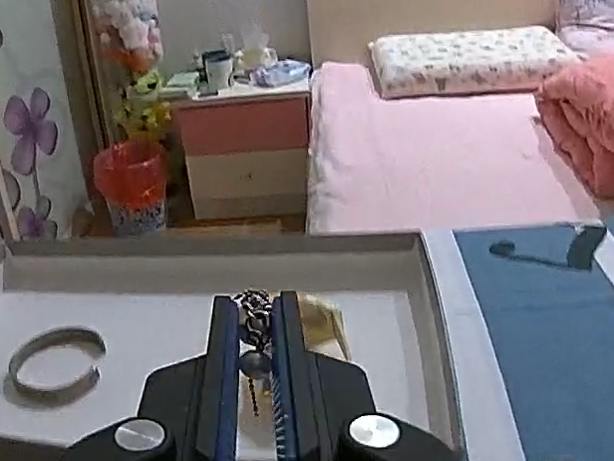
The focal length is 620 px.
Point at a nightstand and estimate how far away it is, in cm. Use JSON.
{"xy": [247, 135], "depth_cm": 208.1}
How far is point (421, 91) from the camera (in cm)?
181.3
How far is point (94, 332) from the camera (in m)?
0.382
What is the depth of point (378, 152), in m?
1.469
